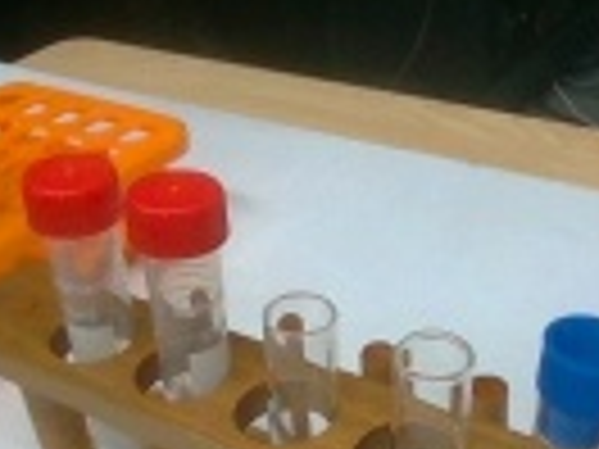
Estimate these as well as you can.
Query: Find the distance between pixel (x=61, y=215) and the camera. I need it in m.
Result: 0.211 metres
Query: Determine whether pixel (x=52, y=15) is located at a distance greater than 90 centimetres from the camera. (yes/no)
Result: Yes
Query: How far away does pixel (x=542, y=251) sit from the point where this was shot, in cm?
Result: 40.6 centimetres
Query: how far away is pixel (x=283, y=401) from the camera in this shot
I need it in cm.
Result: 20.3 centimetres
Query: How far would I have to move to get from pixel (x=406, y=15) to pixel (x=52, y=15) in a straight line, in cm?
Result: 58.4 centimetres
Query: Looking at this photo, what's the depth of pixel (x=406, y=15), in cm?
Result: 166.0 centimetres
